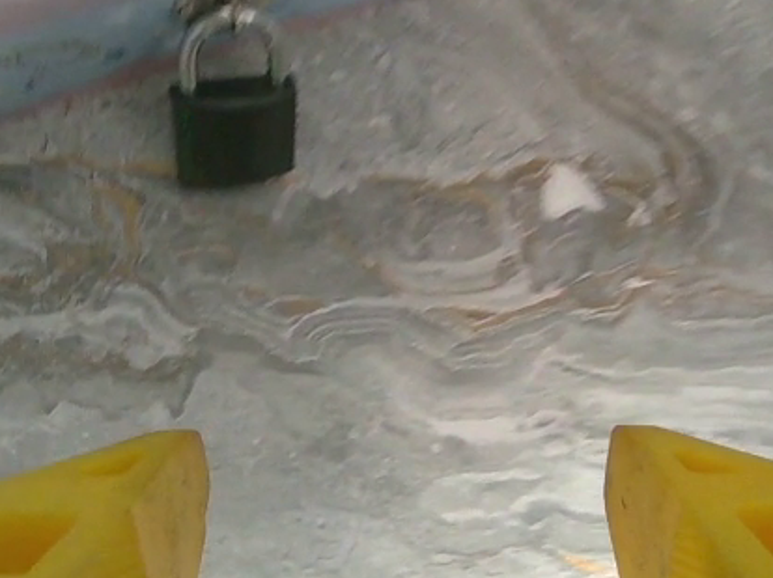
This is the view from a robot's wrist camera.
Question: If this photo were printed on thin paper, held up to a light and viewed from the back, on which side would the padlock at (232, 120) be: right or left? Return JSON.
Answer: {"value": "right"}

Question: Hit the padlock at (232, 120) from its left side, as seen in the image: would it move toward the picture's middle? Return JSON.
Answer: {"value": "yes"}

